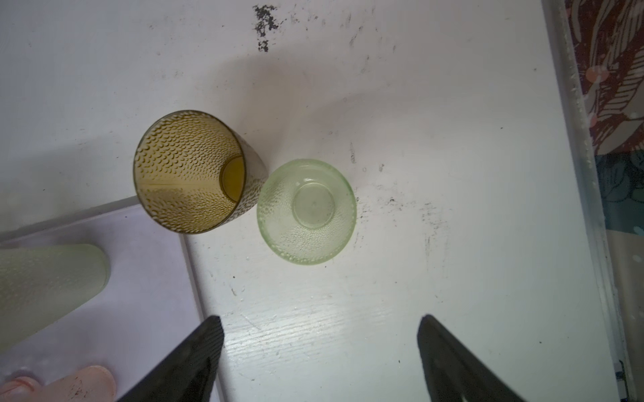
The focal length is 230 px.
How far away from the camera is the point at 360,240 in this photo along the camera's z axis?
0.24 metres

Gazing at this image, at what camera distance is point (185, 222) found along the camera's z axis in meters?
0.16

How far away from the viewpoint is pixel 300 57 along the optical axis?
0.788 ft

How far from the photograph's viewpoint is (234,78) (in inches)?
9.58

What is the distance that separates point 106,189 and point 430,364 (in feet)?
1.09

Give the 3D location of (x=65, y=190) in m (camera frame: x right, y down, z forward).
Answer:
(-0.286, -0.007, 0.253)

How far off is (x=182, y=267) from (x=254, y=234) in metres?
0.09

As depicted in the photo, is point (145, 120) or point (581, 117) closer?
point (145, 120)

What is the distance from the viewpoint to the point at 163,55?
0.25 metres

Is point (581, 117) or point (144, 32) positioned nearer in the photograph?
point (144, 32)

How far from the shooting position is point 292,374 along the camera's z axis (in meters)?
0.25

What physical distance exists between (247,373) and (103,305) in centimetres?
17.6

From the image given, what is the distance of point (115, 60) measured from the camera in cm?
24.8

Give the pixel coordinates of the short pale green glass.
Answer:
[306,210]

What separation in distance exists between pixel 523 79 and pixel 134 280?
1.505 ft

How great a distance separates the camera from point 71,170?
0.827 ft

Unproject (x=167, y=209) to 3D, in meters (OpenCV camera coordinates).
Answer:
(-0.110, 0.008, 0.163)
